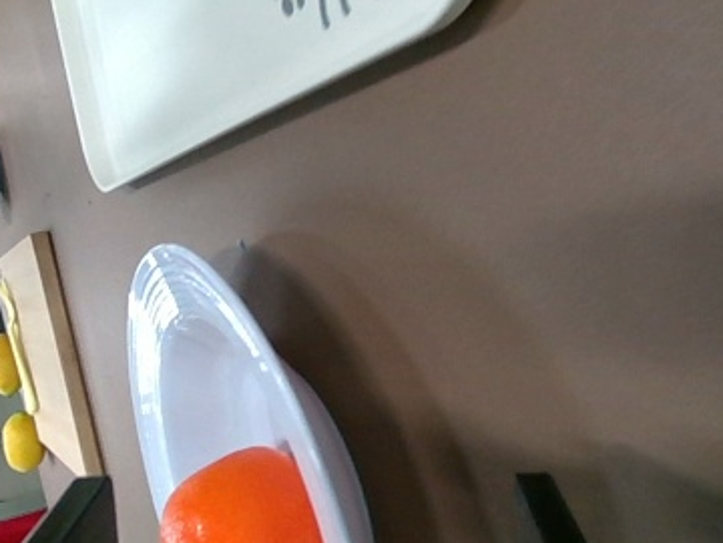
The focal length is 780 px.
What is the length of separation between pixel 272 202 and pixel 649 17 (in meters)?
0.178

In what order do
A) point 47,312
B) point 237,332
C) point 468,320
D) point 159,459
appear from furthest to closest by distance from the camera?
1. point 47,312
2. point 159,459
3. point 237,332
4. point 468,320

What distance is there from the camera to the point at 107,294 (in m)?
0.570

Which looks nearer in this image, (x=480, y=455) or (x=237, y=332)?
(x=480, y=455)

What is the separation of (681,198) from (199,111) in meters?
0.228

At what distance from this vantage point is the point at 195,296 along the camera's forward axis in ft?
0.972

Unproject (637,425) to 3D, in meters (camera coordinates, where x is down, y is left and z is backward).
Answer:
(0.032, -0.058, -0.165)

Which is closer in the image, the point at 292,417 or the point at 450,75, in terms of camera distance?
the point at 450,75

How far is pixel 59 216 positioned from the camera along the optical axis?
0.660 metres

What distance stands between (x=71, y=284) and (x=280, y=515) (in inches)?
18.58

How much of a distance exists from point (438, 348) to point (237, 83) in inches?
5.16

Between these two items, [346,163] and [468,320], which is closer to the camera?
[468,320]

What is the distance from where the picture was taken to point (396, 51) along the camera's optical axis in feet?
0.617

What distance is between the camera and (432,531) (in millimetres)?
248

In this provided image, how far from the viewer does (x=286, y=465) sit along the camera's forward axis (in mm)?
285

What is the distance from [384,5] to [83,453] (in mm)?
642

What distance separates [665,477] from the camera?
162 mm

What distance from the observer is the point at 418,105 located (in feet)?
0.664

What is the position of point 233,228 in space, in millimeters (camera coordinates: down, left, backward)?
(-19, 54, -330)

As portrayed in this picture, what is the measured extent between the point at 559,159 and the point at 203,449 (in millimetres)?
263

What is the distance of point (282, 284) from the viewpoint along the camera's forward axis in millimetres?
302

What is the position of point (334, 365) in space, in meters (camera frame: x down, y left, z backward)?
(0.033, 0.010, -0.280)

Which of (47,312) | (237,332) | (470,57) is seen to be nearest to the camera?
(470,57)
